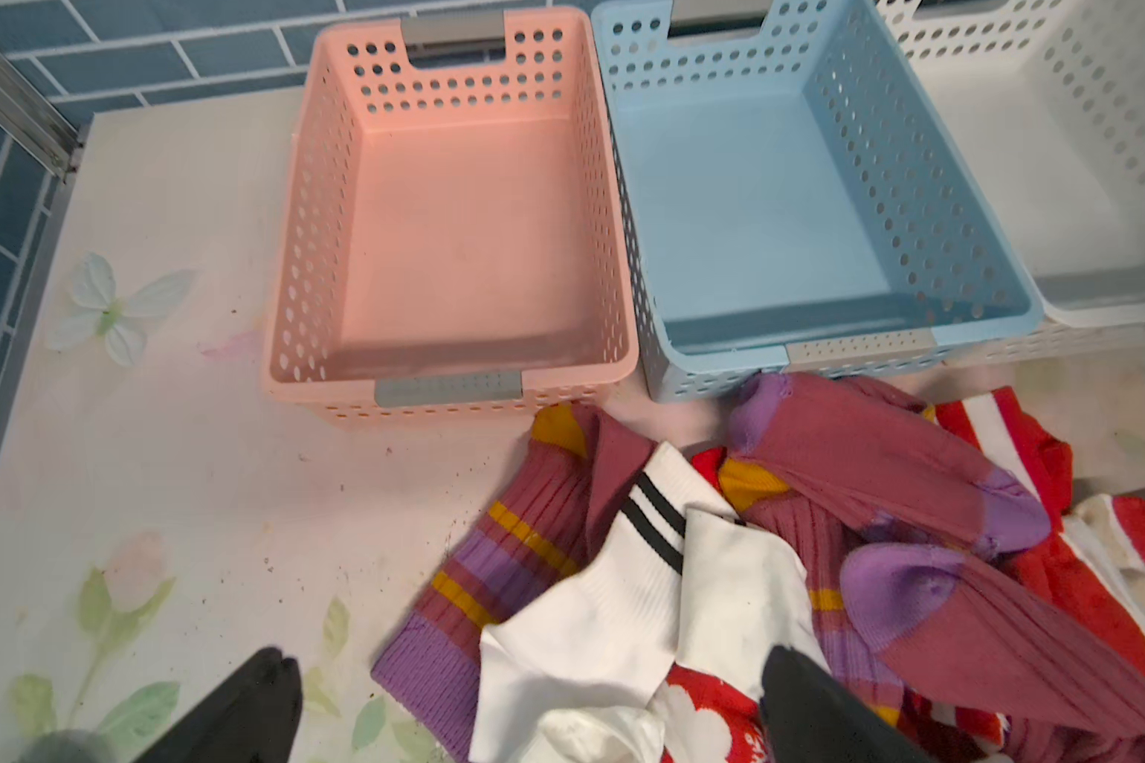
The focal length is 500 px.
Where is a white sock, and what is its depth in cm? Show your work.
Position in the image: (584, 648)
Endpoints: (554, 586), (657, 685)
Span in the image = √((657 − 554)² + (685 − 586)²) = 143 px
Actual span ≈ 7.3 cm
Distance from the camera = focal length × actual span / span in the image = 500 × 7.3 / 143 = 25.5 cm
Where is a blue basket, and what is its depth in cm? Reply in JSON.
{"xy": [817, 245], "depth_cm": 38.7}
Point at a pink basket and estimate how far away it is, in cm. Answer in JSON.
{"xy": [455, 288], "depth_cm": 38.6}
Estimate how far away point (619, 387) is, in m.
0.354
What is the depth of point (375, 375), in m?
0.361
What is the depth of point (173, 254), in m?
0.412
